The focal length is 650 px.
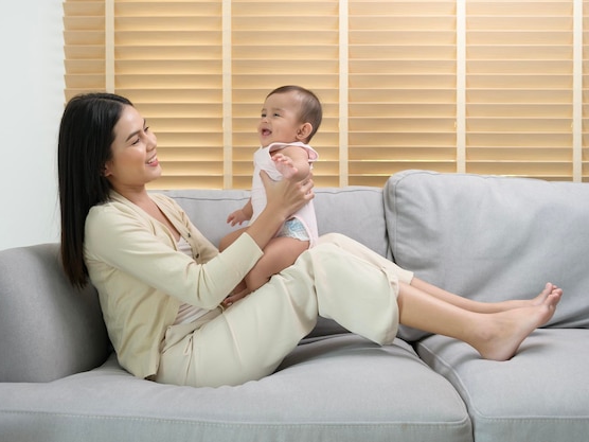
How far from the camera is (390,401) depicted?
1356 mm

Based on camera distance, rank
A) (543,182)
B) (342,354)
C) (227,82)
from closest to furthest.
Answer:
(342,354), (543,182), (227,82)

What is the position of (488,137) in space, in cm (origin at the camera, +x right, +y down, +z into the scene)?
(81, -35, 273)

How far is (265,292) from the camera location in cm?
161

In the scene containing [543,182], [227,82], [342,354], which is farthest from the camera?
[227,82]

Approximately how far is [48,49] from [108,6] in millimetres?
337

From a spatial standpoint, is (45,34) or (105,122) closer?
(105,122)

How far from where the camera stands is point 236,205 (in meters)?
2.19

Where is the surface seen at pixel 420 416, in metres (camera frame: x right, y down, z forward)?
(0.25, 0.39, 1.33)

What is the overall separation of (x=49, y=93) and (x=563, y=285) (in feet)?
7.08

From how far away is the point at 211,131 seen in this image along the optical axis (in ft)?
8.92

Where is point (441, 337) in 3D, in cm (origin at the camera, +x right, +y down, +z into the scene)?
(43, 34, 191)

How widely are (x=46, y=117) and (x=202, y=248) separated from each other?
126cm

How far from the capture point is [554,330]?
78.8 inches

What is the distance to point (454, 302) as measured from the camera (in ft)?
6.13

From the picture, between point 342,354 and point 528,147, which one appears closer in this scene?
point 342,354

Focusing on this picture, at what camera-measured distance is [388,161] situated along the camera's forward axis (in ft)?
9.02

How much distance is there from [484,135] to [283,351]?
1.57 metres

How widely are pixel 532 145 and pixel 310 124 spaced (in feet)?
3.64

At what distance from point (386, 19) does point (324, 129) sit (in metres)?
0.53

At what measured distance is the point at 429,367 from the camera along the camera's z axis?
5.74 ft

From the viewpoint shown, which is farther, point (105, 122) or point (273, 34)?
point (273, 34)

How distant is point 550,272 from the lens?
2094 millimetres
